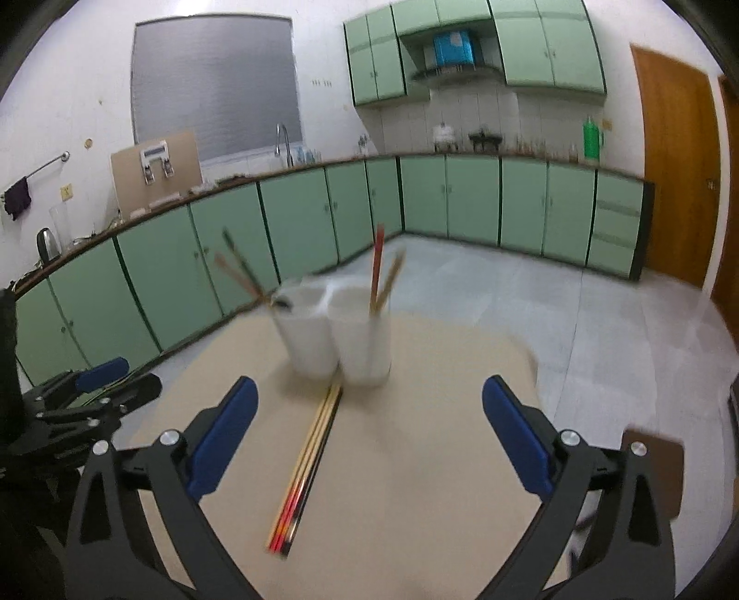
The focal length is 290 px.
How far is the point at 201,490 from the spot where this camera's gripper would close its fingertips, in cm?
8.9

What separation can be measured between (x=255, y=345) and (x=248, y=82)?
7.317 feet

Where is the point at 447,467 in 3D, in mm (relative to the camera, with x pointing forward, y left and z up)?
(256, -81, -174)

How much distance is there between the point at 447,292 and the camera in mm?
1602

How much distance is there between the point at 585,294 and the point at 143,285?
251.2cm

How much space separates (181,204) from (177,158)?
0.366 meters

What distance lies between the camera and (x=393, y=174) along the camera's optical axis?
2321mm

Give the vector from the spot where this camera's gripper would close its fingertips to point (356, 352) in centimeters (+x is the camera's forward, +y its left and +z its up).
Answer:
(22.0, 1.9, -2.6)

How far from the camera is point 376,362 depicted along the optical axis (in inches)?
14.23

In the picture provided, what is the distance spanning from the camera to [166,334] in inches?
49.52

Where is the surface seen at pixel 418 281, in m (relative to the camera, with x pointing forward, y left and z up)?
(1.758, -0.300, 0.130)

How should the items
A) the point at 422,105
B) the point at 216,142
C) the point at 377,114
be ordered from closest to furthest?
the point at 216,142 → the point at 422,105 → the point at 377,114

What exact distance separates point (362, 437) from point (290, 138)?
2406 millimetres

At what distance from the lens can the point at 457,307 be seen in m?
1.453

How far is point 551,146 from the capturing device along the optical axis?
5.775 feet

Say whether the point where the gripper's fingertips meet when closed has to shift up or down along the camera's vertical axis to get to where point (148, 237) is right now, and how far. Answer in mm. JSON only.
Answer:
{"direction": "up", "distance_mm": 360}

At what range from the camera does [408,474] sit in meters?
0.256

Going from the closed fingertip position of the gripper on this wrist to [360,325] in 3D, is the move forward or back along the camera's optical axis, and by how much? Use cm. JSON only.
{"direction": "forward", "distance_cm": 19.0}

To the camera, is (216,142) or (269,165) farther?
(269,165)

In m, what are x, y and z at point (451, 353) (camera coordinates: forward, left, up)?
(0.414, -0.122, -0.077)

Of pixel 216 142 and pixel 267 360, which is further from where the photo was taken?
pixel 216 142

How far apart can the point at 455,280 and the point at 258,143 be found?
1.792 metres

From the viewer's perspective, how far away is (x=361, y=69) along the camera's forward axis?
208.4cm

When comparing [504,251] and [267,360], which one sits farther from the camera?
[504,251]

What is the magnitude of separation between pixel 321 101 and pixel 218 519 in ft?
9.322

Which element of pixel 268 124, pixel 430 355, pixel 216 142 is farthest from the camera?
pixel 268 124

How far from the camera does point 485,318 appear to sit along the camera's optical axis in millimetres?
1343
